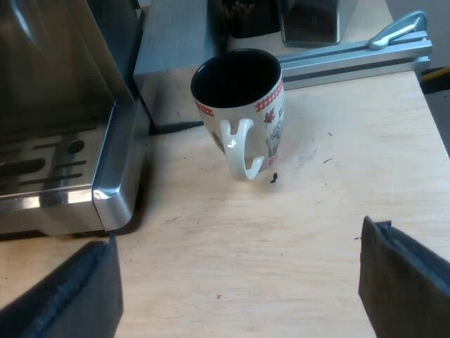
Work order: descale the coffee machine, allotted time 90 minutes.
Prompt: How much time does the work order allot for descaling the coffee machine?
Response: The work order allots 90 minutes.

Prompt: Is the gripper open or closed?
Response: It is open.

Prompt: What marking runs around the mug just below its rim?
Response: A red patterned band

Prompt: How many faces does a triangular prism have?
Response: Five faces

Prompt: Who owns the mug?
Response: The photo can't tell us who owns the mug.

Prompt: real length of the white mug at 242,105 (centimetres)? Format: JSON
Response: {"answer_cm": 12.1}

